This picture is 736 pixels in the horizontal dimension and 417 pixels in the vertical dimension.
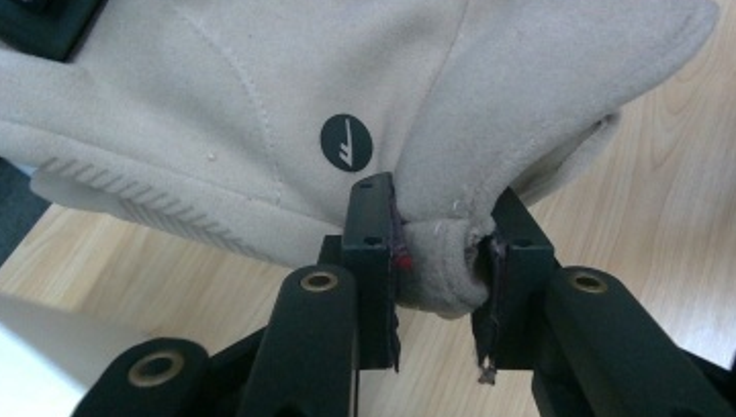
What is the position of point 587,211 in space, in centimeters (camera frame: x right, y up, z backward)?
(14.4, -0.2, -28.4)

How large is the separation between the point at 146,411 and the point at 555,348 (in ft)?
0.196

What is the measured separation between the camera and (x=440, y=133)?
9.5cm

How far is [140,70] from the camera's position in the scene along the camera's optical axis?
4.36 inches

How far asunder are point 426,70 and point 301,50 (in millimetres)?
30

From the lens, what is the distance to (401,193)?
9.8 centimetres

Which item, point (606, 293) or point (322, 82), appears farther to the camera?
point (322, 82)

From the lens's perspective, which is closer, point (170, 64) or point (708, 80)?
point (170, 64)

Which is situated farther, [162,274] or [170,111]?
[162,274]

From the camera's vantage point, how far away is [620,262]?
26.4 centimetres

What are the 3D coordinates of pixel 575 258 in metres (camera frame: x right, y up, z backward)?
(0.130, -0.031, -0.273)

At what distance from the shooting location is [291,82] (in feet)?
0.351

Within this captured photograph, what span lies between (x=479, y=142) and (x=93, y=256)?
1.297ft

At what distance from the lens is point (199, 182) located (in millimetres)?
108

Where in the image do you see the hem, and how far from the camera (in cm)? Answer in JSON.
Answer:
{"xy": [442, 264], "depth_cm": 8.7}

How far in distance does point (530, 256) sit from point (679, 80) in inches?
12.60

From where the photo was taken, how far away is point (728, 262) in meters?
0.248

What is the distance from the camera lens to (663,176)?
28.0 cm
